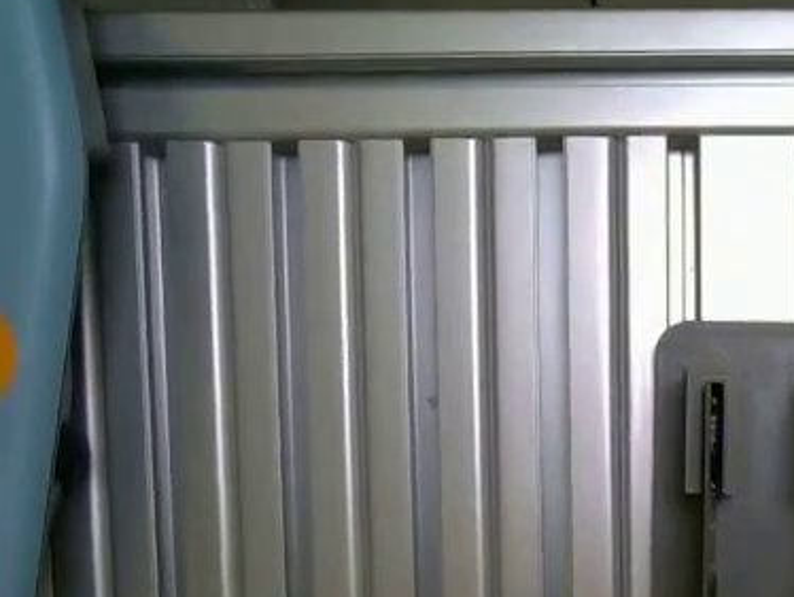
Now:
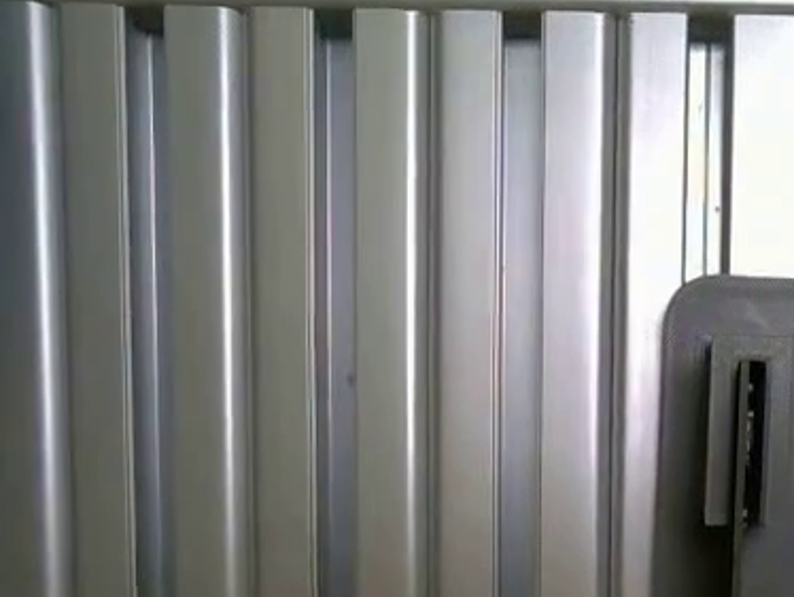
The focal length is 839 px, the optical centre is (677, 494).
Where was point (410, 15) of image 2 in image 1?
[471, 141]
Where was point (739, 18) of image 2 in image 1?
[704, 137]
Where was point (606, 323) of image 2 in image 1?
[614, 356]
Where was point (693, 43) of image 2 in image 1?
[671, 153]
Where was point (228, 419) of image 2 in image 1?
[347, 430]
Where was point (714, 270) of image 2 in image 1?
[690, 315]
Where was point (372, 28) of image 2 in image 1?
[444, 150]
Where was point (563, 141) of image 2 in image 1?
[581, 227]
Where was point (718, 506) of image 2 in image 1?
[694, 482]
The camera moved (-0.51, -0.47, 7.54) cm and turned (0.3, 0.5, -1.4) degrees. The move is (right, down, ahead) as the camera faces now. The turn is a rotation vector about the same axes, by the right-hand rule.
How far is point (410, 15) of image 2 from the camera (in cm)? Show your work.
Match in image 1: (471, 141)
Lens distortion: small
Without the rotation = (471, 141) rotated by (-0.3, -0.5, 1.4) degrees = (472, 140)
Parallax in y = 140 - 15 = 125 px
Pixels from centre = 140 - 494 = -354 px
Depth = (focal length * move down - pixels from centre * move ahead) / parallax = (839 * (-0.47) - (-354) * 7.54) / 125 = (-394.33 - (-2669.16)) / 125 = 2274.83 / 125 = 18.2 cm
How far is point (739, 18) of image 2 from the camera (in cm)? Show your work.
Match in image 1: (704, 137)
Lens distortion: small
Without the rotation = (704, 137) rotated by (-0.3, -0.5, 1.4) degrees = (705, 143)
Parallax in y = 143 - 18 = 125 px
Pixels from centre = 143 - 494 = -351 px
Depth = (focal length * move down - pixels from centre * move ahead) / parallax = (839 * (-0.47) - (-351) * 7.54) / 125 = (-394.33 - (-2646.54)) / 125 = 2252.21 / 125 = 18.0 cm
